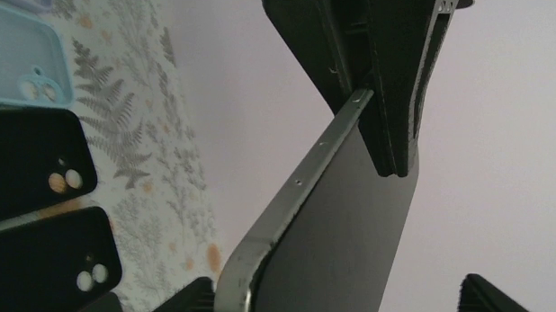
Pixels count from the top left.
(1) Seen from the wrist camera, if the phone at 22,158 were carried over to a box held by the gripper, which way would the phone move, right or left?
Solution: Right.
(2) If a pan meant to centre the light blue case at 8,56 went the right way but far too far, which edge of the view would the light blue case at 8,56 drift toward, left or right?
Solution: Right.
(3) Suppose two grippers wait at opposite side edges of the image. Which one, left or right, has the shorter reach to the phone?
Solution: Left.
